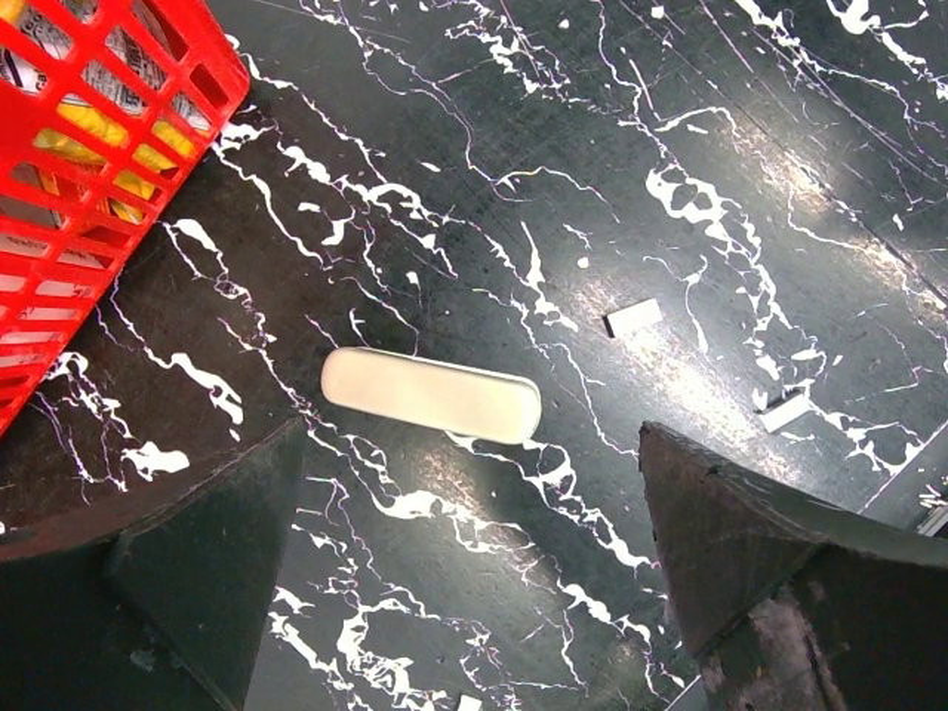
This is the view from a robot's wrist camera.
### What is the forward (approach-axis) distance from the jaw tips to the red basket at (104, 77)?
about 141 millimetres

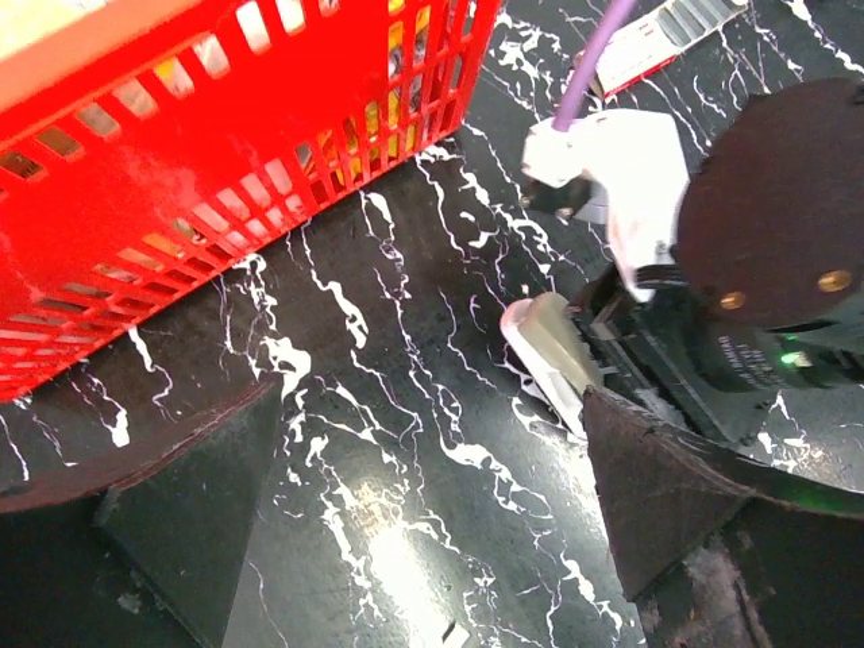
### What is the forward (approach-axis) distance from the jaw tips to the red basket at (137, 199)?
about 116 millimetres

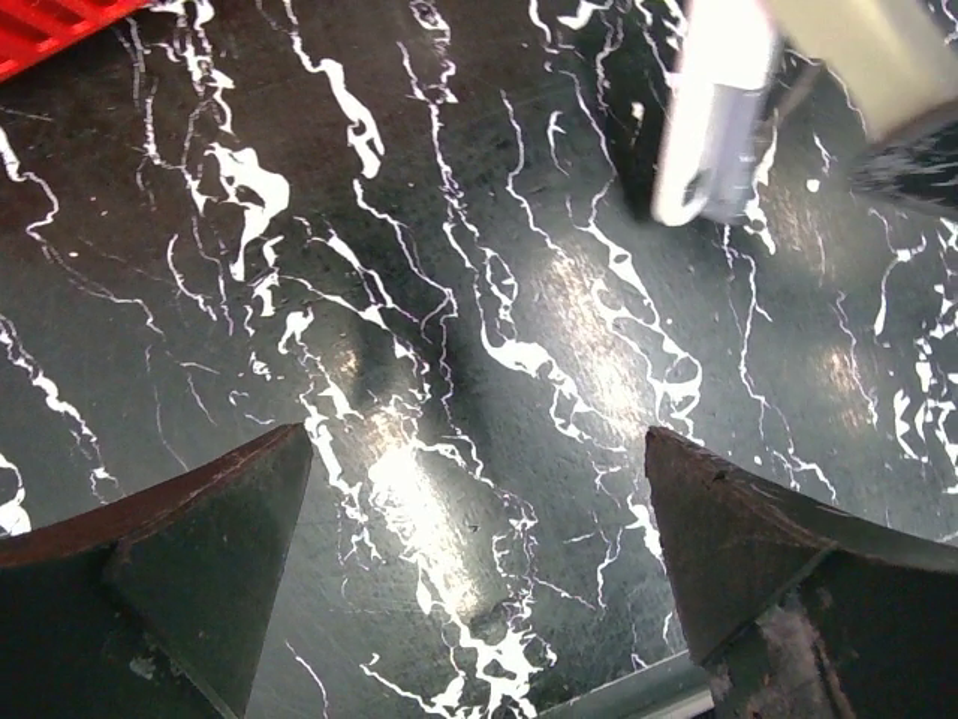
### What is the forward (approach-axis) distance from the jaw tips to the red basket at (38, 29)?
about 153 millimetres

